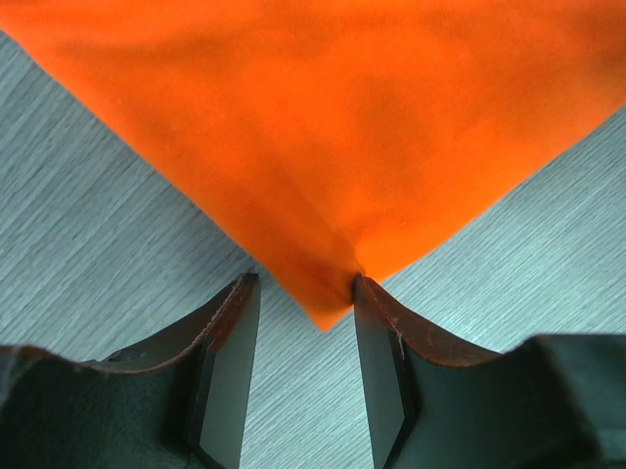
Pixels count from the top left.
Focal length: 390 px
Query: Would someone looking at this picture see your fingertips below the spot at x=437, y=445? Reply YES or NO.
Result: NO.
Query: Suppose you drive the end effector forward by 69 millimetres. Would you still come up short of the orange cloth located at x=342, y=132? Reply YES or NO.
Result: NO.
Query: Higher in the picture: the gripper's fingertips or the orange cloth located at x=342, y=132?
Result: The orange cloth located at x=342, y=132.
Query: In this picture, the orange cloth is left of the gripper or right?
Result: Right.
